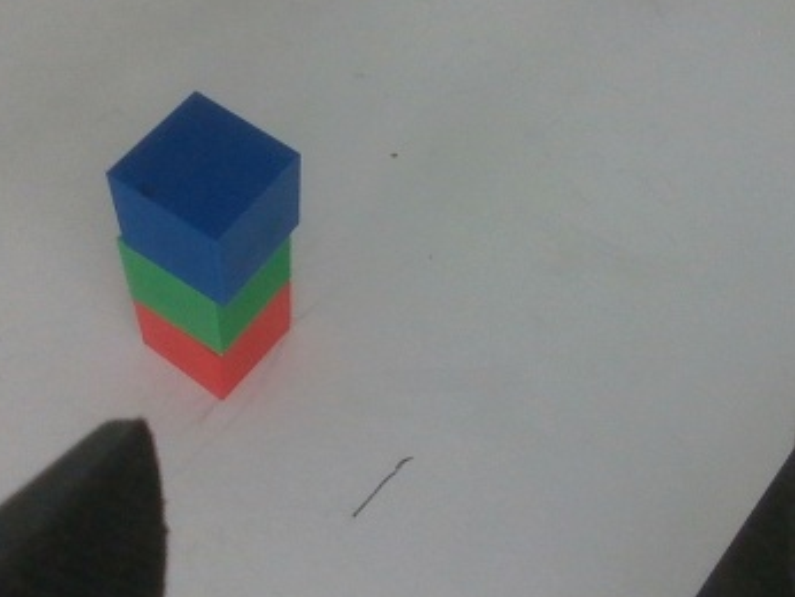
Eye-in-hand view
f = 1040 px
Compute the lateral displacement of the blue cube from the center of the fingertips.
left: 9.4 centimeters
